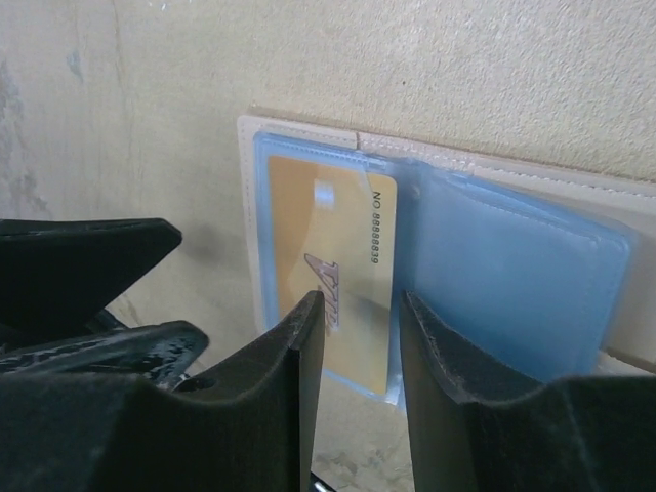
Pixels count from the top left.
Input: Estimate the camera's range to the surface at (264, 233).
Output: approximately 18.5 cm
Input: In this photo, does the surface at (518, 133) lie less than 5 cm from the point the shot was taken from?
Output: no
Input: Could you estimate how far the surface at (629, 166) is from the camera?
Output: approximately 10.1 cm
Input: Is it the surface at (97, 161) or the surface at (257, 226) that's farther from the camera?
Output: the surface at (97, 161)
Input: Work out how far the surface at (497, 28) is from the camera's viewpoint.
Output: approximately 11.2 cm
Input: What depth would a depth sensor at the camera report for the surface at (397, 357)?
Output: approximately 16.4 cm
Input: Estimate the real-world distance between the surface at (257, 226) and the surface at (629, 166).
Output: approximately 13.6 cm
